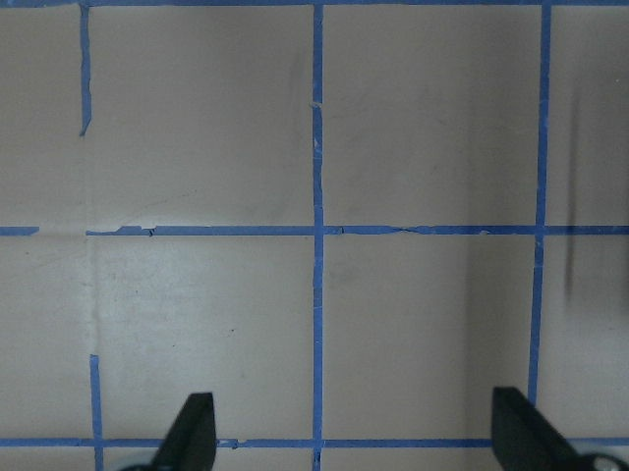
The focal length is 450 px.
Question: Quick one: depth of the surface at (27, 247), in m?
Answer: Looks like 0.486 m.

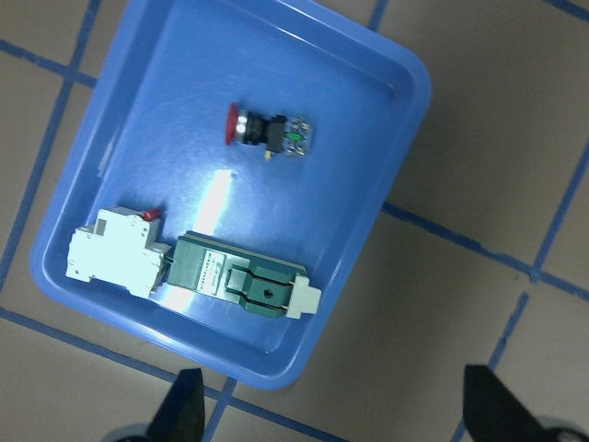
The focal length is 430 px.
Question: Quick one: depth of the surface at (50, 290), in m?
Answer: Looks like 0.349 m.

